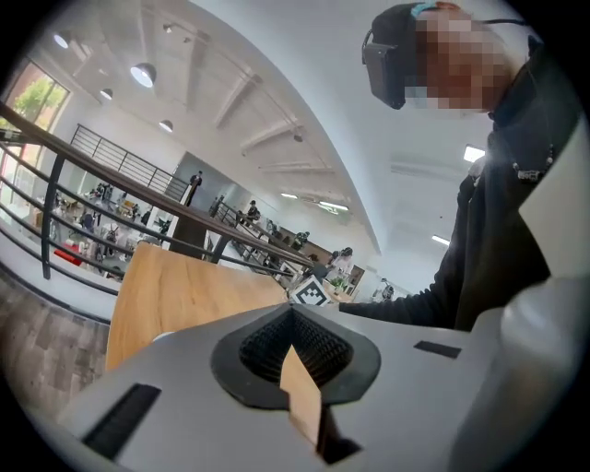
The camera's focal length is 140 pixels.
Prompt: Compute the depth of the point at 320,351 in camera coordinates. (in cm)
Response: 7.2

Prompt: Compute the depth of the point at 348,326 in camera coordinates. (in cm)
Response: 6.9

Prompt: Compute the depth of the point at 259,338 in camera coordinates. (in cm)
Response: 6.8

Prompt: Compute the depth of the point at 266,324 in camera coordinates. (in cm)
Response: 7.5

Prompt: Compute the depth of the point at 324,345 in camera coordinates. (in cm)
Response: 7.0

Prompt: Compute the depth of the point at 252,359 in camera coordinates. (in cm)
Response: 6.1

